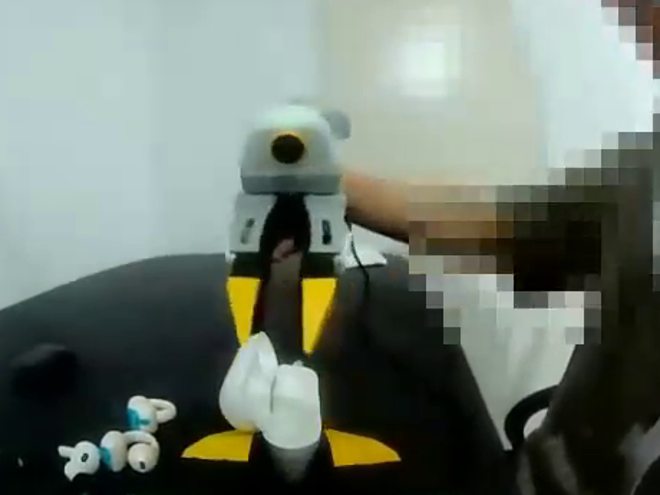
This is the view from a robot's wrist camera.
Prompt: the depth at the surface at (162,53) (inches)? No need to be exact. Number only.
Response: 25

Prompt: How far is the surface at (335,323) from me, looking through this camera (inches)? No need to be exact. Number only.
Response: 11

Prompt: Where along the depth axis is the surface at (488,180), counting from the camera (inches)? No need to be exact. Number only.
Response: 25

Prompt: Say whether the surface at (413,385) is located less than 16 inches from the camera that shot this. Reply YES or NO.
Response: YES

